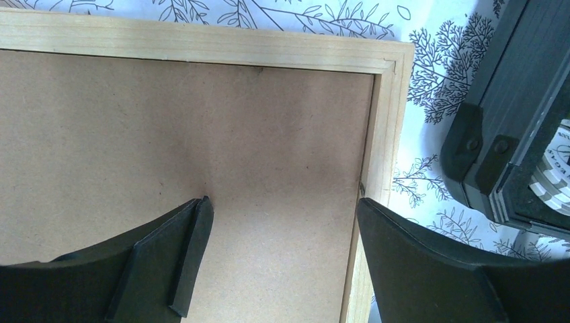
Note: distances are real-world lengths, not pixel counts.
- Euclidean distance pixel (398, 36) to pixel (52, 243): 208 mm
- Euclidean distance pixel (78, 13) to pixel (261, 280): 161 mm
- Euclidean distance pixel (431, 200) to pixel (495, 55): 86 mm
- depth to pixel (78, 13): 125 mm
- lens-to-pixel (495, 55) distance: 138 mm
